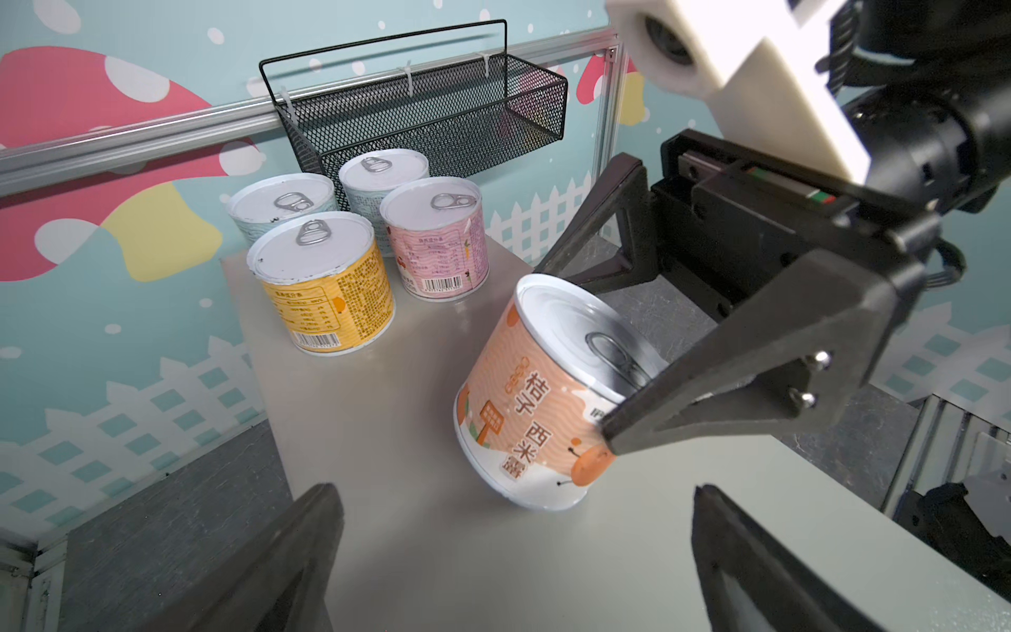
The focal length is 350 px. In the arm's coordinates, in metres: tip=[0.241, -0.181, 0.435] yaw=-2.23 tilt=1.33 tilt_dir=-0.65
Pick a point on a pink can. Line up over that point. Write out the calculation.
Pink can: pixel (435, 241)
Spot straight below the gripper: (519, 593)
Error right in the image ≈ -0.052 m
Error up in the image ≈ 0.175 m
Image right, in the arm's axes = (cos(yaw), sin(yaw)) = (cos(-2.23), sin(-2.23)) = (-0.612, -0.790)
Image up, in the arm's axes = (-sin(yaw), cos(yaw)) = (0.790, -0.612)
Move = error right × image right + error up × image up = -0.052 × (-0.612, -0.790) + 0.175 × (0.790, -0.612) = (0.170, -0.066) m
Target = tip + move = (0.241, -0.181) + (0.170, -0.066) = (0.411, -0.247) m
Length of the move = √(0.170² + (-0.066)²) = 0.182 m
Lined up already (within 0.02 m)? 0.182 ≥ 0.02, so no
